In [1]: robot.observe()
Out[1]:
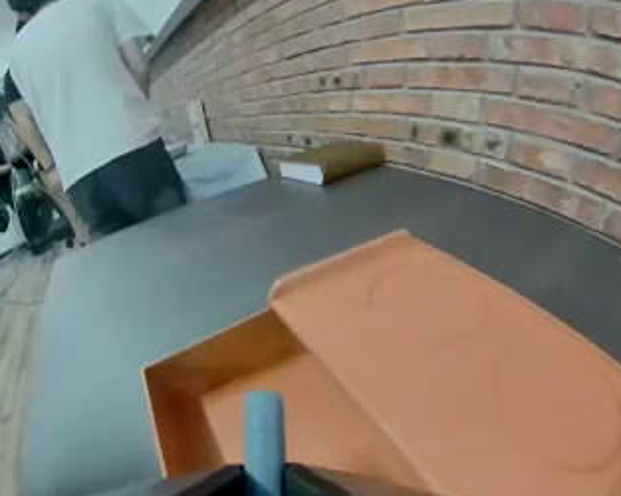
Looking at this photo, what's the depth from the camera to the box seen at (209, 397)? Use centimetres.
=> 20.3 cm.
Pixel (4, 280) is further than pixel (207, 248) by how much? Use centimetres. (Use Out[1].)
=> 199.7 cm.
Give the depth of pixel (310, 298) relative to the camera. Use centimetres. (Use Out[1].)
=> 20.3 cm.
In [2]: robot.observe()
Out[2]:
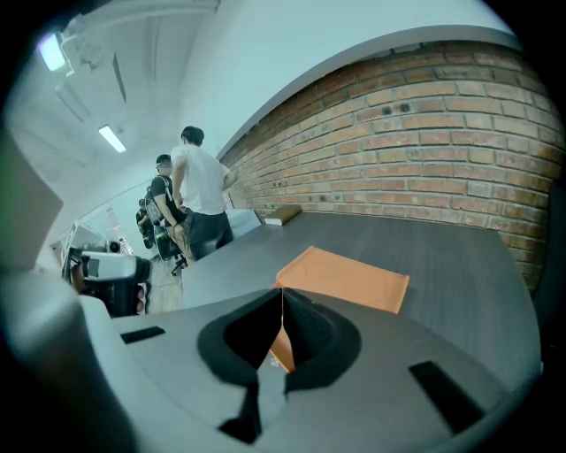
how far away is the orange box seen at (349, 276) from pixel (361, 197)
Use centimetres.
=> 45.9 cm.
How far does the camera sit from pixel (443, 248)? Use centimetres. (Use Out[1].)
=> 38.7 cm.
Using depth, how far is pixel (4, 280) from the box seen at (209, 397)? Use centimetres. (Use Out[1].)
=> 411.1 cm.
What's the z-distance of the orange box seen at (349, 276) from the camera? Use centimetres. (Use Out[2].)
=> 24.3 cm.
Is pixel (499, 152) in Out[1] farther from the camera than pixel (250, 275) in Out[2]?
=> Yes.
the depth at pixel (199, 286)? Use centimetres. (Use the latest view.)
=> 44.5 cm.
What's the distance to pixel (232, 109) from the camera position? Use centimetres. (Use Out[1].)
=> 132.9 cm.
